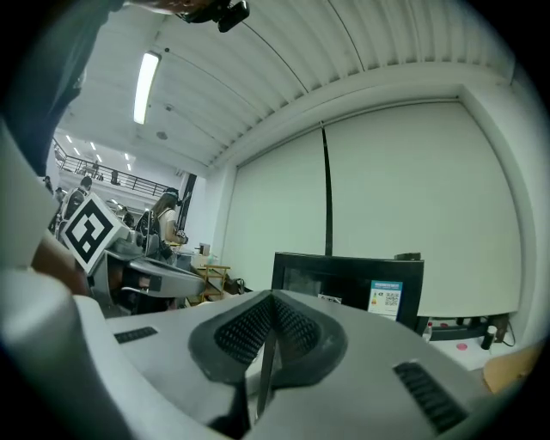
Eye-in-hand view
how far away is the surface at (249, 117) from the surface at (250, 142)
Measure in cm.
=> I get 38.5 centimetres.
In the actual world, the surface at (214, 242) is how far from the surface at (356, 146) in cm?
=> The distance is about 229.6 centimetres.
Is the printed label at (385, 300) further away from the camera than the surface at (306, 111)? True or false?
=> False.
